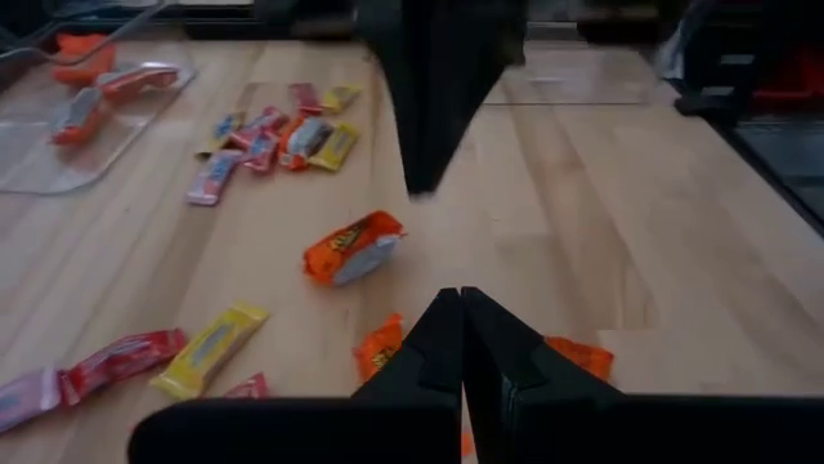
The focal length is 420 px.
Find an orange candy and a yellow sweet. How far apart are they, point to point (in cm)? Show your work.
Orange candy: at (374, 236), depth: about 26.4 cm
Yellow sweet: at (184, 379), depth: about 21.1 cm
Difference across the image: about 11.7 cm
Depth difference = 26.4 - 21.1 = 5.3 cm
Distance = sqrt(difference across the image^2 + depth difference^2) = sqrt(11.7^2 + 5.3^2) = 12.8 cm
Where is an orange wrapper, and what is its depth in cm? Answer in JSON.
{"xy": [590, 356], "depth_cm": 21.8}
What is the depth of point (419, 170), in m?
0.188
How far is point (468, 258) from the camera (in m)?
0.284
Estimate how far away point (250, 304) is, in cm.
25.5
